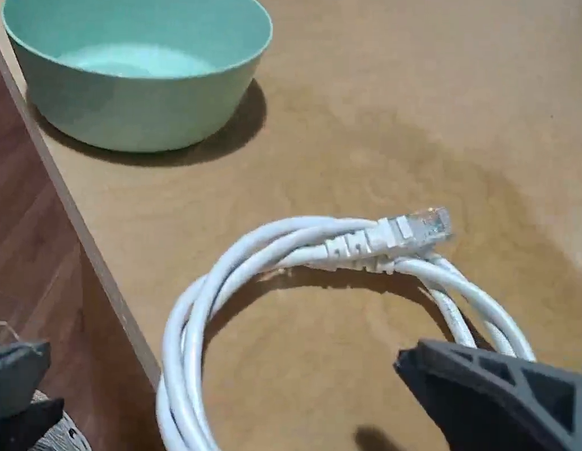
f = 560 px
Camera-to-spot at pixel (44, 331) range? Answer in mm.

Maybe 973 millimeters.

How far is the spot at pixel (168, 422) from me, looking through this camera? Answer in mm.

It's 148 millimeters away.

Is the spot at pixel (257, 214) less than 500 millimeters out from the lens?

Yes.

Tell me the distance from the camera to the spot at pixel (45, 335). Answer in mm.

967 millimeters from the camera.

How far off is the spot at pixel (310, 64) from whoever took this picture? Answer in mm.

I'd say 326 millimeters.

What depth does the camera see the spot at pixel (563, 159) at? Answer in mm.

About 309 millimeters.

